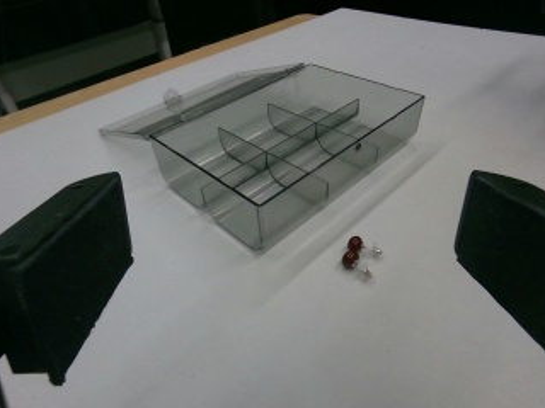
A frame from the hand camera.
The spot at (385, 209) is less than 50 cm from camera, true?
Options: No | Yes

Yes

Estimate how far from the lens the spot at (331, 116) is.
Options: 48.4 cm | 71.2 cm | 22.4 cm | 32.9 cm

32.9 cm

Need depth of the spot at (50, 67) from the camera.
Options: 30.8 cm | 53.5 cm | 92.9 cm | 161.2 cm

161.2 cm

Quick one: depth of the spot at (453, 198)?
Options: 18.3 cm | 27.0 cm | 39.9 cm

27.0 cm

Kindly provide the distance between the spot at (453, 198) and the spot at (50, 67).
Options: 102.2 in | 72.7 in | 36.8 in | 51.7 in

72.7 in

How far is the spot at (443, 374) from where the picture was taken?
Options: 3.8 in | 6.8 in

6.8 in

